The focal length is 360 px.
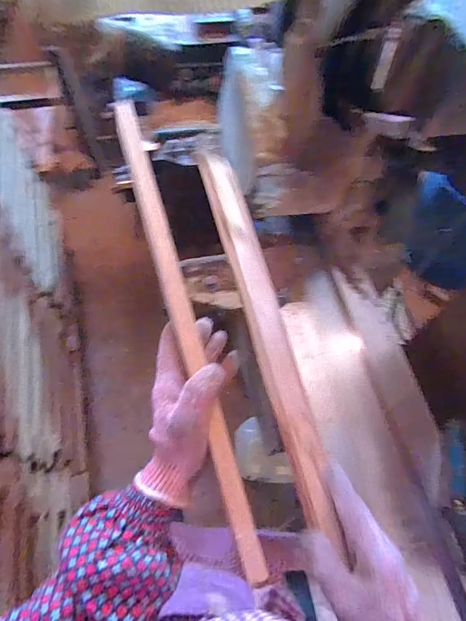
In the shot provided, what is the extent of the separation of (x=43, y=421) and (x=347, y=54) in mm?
1026

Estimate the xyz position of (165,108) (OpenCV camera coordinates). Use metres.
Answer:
(-0.177, -0.534, 0.938)

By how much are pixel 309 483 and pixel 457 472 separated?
281 mm

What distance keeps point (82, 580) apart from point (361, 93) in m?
0.72

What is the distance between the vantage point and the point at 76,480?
100.6 centimetres

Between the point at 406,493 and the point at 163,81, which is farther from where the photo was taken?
the point at 163,81

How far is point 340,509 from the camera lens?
33.8cm

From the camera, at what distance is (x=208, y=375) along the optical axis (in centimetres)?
32.5

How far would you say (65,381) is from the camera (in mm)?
1115

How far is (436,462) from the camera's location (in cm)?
50.8

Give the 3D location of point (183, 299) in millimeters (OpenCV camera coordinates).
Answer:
(-50, -12, 359)

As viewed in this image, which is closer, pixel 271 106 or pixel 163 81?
pixel 271 106

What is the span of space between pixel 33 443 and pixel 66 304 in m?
0.68

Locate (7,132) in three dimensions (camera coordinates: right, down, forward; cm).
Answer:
(-68.1, -53.7, 107.2)

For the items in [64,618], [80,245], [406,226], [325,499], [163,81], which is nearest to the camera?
[64,618]

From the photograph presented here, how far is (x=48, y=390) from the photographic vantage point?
1.01 metres

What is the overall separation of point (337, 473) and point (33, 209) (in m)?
1.21

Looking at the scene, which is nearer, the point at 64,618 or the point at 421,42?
the point at 64,618

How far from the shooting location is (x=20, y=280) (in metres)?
0.96

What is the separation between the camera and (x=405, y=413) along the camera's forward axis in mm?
549

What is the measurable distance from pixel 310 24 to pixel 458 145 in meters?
0.54

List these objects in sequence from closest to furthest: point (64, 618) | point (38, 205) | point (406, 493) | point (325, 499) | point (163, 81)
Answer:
point (64, 618) → point (325, 499) → point (406, 493) → point (163, 81) → point (38, 205)

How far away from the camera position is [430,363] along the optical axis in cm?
63.8
